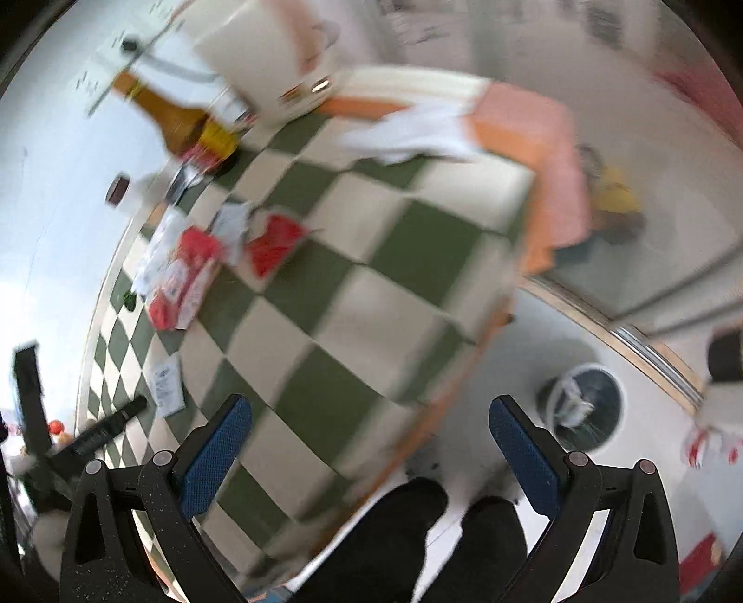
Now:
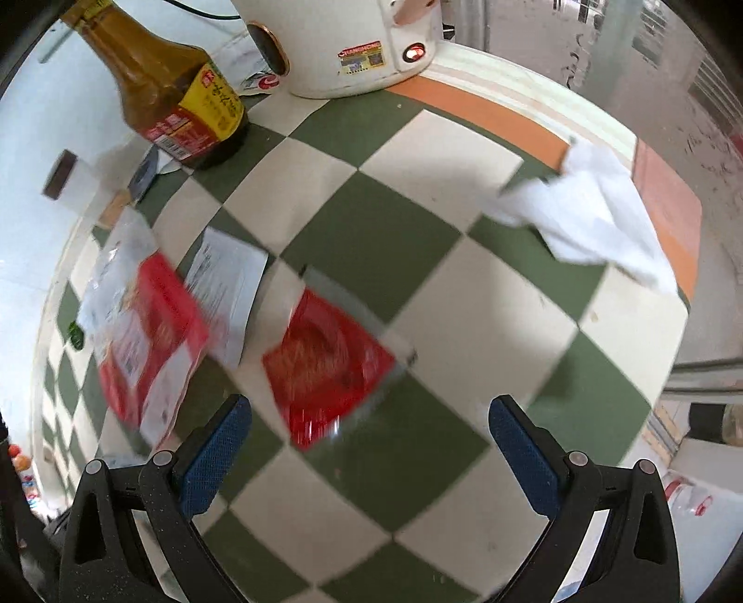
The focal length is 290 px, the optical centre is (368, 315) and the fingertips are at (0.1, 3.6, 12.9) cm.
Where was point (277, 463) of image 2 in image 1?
[253, 312]
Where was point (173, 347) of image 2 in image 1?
[202, 265]
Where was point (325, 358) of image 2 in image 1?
[275, 238]
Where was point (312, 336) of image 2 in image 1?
[271, 232]
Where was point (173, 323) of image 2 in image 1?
[203, 253]
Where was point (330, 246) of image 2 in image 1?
[282, 194]
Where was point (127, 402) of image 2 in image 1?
[170, 313]
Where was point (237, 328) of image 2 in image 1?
[238, 245]
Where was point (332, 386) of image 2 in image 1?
[278, 248]
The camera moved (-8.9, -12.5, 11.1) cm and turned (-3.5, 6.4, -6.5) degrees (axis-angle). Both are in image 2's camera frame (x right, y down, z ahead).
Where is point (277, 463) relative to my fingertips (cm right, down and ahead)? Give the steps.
In image 1: (253, 312)
Lens distortion: too large to triangulate
Estimated depth ≈ 14.7 cm
Right of the camera ≈ -5.3 cm
Down from the camera ≈ 8.6 cm
Offset = (right, down, depth) − fingertips = (-5.3, 8.6, 14.7) − (0.1, 3.6, 12.9) = (-5.4, 5.0, 1.8) cm
Between the fingers? no
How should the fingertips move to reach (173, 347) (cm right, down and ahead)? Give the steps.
In image 1: (202, 265)
Lens distortion: too large to triangulate
Estimated depth ≈ 16.9 cm
Right of the camera ≈ -13.6 cm
Down from the camera ≈ 2.2 cm
Offset = (right, down, depth) − fingertips = (-13.6, 2.2, 16.9) − (0.1, 3.6, 12.9) = (-13.7, -1.4, 4.0) cm
Between the fingers? no
